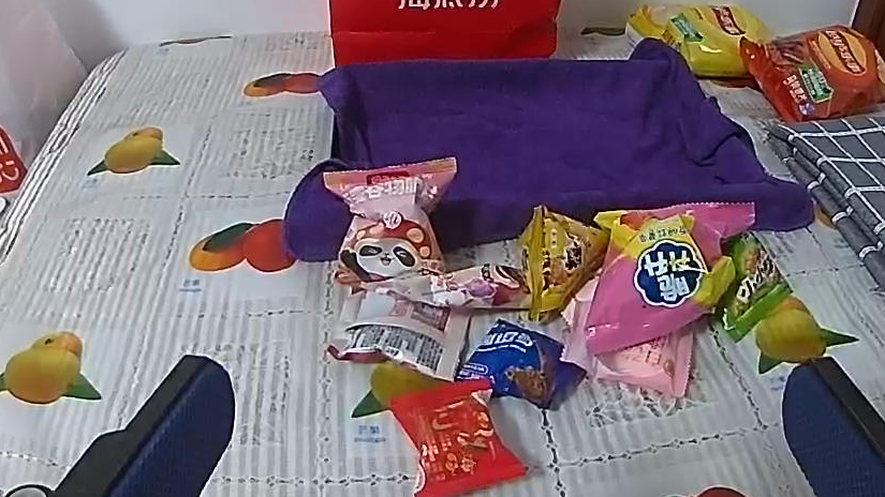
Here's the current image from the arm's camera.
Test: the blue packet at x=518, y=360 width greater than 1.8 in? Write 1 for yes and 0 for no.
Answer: 1
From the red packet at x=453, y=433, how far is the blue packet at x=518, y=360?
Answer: 2.7 in
